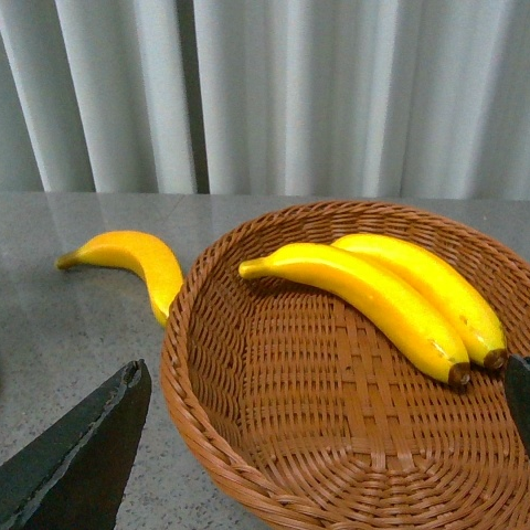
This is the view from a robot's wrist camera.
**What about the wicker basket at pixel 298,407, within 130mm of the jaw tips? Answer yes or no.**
no

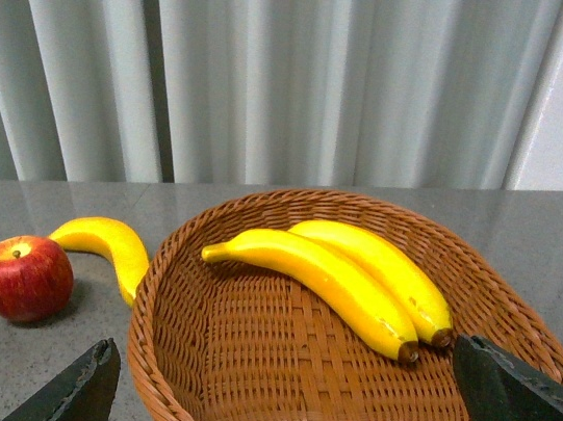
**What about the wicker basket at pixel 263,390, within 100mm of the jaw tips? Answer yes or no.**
no

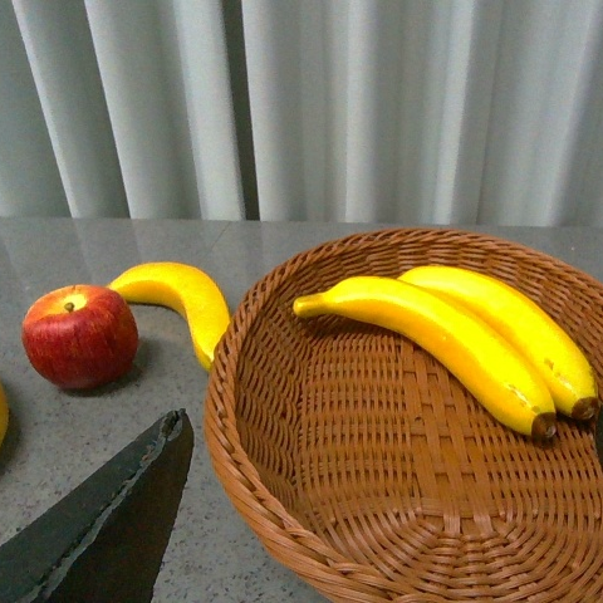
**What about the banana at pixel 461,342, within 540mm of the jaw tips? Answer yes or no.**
yes

